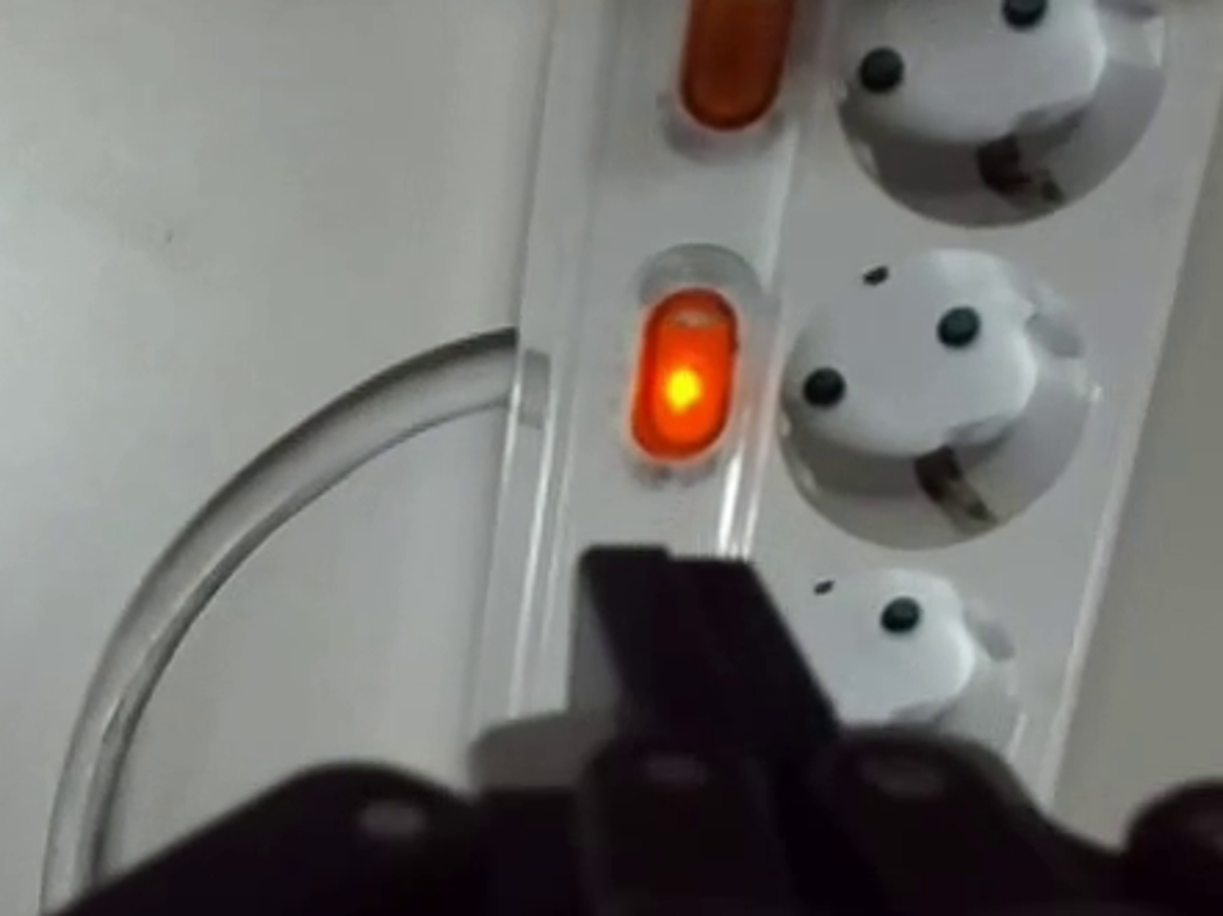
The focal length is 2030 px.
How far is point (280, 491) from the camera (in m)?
0.302
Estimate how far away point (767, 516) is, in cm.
26.1
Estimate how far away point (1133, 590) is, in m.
0.317
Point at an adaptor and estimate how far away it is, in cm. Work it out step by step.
Position in the image: (856, 247)
Edge pixels: (557, 35), (1215, 122)
Span in the image = √((1215 − 557)² + (122 − 35)²) = 664 px
Actual span ≈ 7.9 cm
Distance from the camera = focal length × actual span ÷ span in the image = 2030 × 7.9 ÷ 664 = 24.2 cm
